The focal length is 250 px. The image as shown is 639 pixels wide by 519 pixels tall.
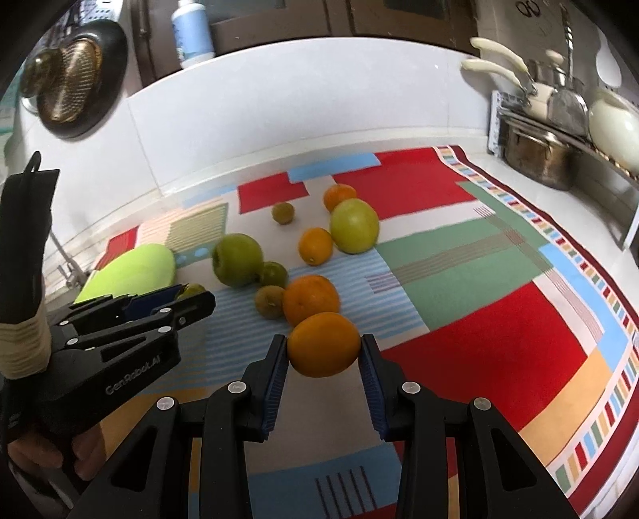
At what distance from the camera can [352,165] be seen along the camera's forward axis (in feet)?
1.272

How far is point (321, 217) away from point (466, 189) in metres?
0.229

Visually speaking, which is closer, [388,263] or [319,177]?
[388,263]

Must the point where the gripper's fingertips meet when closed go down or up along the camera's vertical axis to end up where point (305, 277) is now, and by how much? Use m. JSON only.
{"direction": "up", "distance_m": 0.034}

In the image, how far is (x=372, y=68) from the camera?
311mm

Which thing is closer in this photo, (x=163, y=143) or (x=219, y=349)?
(x=219, y=349)

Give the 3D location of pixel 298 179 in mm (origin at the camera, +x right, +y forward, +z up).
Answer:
(-40, 377, 155)

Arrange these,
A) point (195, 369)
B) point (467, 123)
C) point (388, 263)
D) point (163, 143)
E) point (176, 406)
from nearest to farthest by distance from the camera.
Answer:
1. point (176, 406)
2. point (195, 369)
3. point (388, 263)
4. point (163, 143)
5. point (467, 123)

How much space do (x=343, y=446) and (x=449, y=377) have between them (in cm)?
8.2

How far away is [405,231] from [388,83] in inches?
12.26

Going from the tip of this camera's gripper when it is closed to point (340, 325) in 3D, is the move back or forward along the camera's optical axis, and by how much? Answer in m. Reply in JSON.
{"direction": "back", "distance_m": 0.022}

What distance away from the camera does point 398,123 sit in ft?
1.301

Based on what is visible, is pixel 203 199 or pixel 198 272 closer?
pixel 198 272

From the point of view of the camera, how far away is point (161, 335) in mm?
90

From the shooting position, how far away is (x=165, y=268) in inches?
9.45

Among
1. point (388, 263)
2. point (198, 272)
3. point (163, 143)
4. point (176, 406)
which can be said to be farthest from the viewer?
point (163, 143)

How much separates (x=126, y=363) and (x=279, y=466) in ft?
0.342

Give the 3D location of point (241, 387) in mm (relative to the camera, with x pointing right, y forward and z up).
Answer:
(-27, 73, -38)

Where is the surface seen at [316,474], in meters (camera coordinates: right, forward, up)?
(-0.004, 0.107, -0.115)

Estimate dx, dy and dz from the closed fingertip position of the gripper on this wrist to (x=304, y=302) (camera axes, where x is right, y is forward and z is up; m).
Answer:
(-0.013, 0.032, 0.018)

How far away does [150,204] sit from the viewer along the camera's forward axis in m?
0.356

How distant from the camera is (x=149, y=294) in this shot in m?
0.148

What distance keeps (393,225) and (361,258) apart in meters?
0.067

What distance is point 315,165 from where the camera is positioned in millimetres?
394

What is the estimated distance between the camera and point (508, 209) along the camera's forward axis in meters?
0.270

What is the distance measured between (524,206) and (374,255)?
275 millimetres

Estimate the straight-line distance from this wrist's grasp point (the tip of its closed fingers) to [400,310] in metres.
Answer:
0.082
